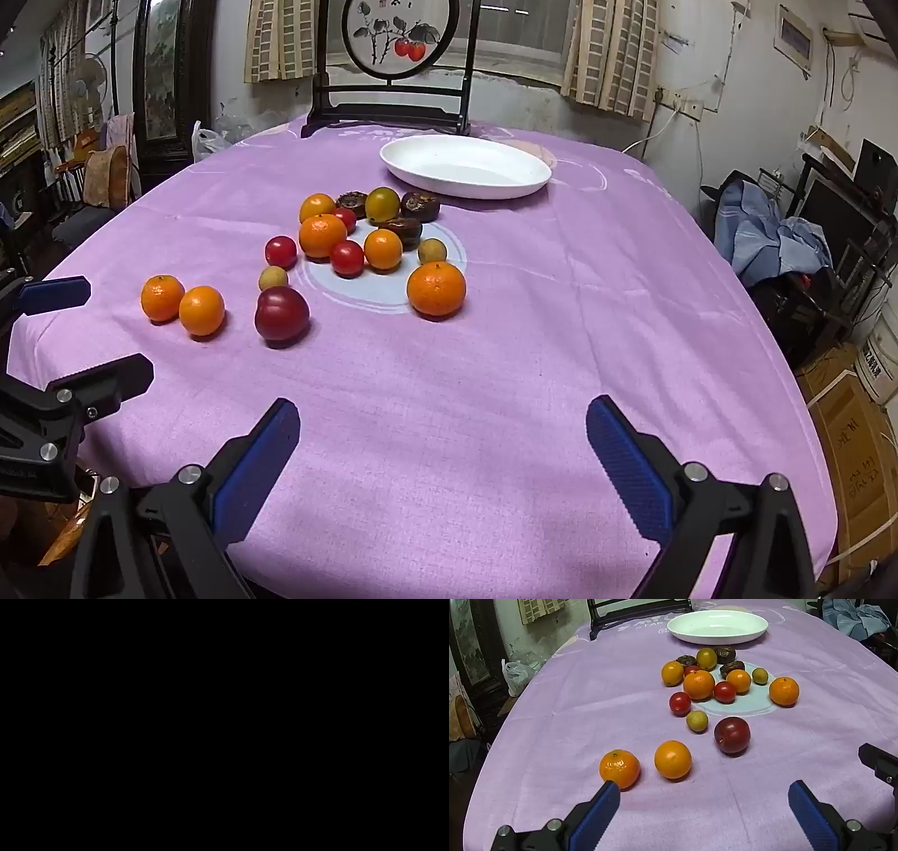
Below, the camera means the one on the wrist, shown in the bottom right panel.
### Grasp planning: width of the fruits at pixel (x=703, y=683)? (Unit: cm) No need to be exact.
4 cm

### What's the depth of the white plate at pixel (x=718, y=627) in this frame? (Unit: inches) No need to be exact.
20 in

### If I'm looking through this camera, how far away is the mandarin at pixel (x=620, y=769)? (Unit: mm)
181 mm

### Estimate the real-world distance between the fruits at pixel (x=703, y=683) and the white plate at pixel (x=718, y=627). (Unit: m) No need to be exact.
0.32 m

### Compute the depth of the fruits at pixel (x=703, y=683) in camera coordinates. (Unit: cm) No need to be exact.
27 cm

